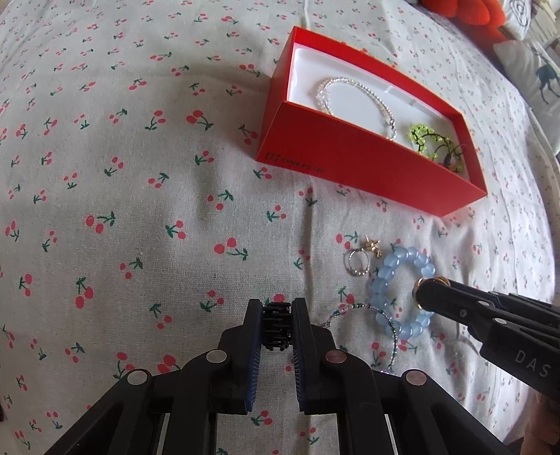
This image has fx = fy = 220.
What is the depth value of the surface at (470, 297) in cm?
12.0 cm.
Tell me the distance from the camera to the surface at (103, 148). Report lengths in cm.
13.2 cm.
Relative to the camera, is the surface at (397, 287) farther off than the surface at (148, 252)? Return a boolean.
True
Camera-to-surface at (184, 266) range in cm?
13.1 cm.
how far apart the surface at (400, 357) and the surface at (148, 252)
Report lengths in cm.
17.7 cm.
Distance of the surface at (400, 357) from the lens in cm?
15.3 cm.
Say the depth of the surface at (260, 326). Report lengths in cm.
9.9 cm.
